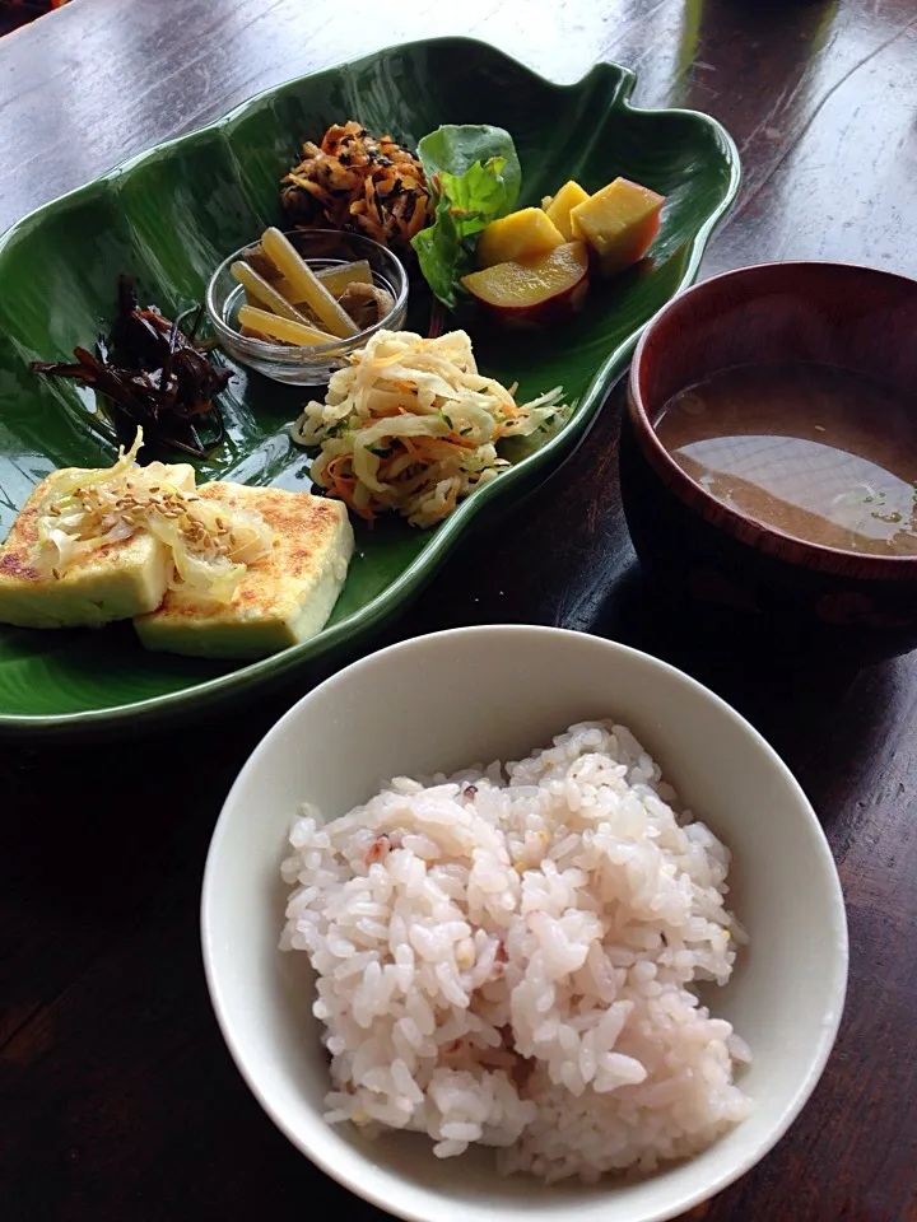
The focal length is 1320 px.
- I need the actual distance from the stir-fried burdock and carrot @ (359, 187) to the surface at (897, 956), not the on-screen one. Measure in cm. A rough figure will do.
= 30
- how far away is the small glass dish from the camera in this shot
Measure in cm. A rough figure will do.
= 41
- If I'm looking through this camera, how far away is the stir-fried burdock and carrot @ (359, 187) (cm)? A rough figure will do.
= 45
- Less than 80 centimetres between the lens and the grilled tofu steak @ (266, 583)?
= yep
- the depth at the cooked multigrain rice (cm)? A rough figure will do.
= 25
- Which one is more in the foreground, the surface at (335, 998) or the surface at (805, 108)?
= surface at (335, 998)
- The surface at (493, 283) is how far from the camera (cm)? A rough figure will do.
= 44
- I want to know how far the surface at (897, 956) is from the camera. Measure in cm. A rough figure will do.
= 30
